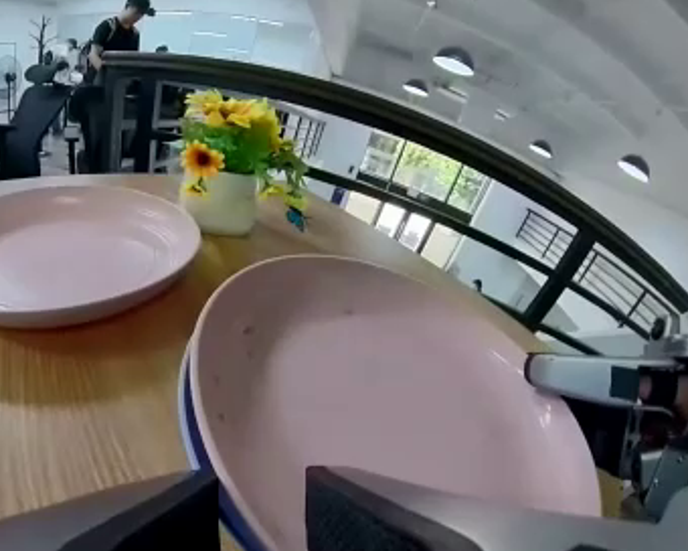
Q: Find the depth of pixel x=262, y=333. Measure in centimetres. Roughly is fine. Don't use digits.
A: sixteen centimetres
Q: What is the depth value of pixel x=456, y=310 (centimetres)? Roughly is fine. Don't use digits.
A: twenty-four centimetres
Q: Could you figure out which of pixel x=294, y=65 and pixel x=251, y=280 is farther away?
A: pixel x=294, y=65
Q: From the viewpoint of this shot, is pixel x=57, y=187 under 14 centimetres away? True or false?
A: false
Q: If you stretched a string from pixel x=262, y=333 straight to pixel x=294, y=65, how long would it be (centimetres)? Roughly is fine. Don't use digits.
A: five hundred seventy-one centimetres
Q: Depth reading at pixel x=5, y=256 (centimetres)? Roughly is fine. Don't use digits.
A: seventeen centimetres
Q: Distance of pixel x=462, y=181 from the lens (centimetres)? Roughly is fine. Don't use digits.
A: six hundred twenty-one centimetres
